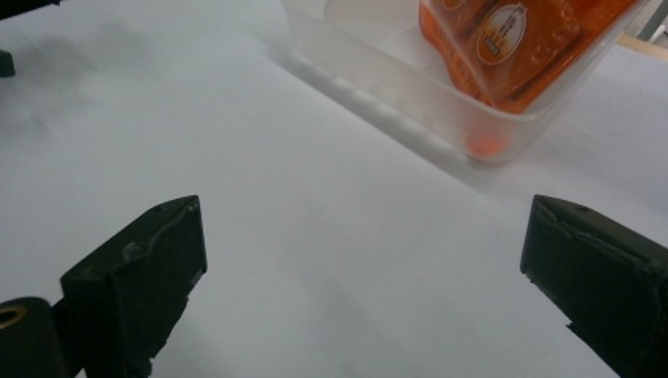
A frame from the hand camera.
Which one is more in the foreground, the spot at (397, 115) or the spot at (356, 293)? The spot at (356, 293).
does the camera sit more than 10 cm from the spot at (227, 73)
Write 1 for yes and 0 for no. 1
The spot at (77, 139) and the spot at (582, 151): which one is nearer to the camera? The spot at (582, 151).
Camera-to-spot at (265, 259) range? 20.4 cm.
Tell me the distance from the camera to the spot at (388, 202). 22.0 cm.
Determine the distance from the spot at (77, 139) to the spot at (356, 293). 25.3 cm.
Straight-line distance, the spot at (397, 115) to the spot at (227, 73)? 16.1 cm.
